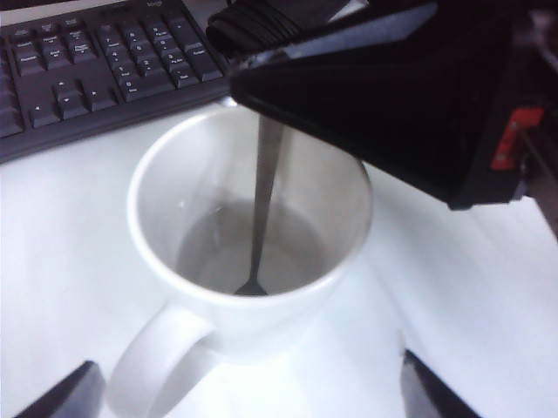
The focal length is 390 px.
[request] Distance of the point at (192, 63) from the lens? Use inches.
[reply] 12.3 inches
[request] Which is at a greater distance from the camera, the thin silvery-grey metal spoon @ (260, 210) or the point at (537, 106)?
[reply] the thin silvery-grey metal spoon @ (260, 210)
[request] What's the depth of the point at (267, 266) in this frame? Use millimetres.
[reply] 241 millimetres
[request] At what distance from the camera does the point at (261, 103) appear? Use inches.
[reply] 5.3 inches
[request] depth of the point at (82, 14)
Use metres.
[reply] 0.340 metres
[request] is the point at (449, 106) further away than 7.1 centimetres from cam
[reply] yes
